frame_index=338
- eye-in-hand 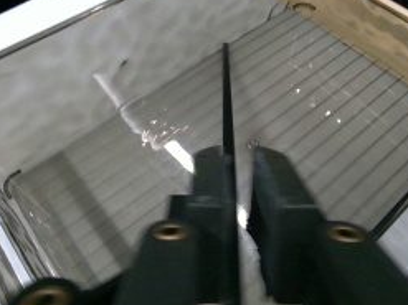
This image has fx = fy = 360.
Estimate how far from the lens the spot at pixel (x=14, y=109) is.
17.8 cm.
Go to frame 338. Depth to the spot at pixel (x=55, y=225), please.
19.5 cm.
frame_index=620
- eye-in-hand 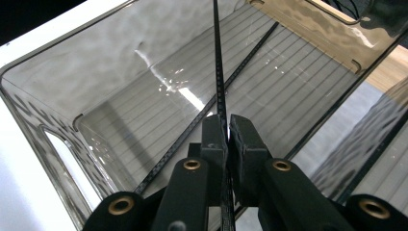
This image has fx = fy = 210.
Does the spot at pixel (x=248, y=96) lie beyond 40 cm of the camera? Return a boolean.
False
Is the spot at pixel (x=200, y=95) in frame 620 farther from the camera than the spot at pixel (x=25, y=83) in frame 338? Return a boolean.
True
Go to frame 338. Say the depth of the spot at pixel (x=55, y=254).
18.7 cm.
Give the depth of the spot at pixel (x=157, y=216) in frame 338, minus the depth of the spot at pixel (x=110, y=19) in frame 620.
4.0 cm.
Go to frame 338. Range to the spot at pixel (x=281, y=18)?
27.2 cm.
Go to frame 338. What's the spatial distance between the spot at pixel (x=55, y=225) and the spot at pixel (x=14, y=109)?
6.5 cm.
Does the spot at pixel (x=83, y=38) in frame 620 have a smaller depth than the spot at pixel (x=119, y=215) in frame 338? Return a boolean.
True
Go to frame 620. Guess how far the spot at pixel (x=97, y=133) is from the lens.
19.3 cm.
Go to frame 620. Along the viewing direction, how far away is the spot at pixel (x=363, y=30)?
19.2 cm.
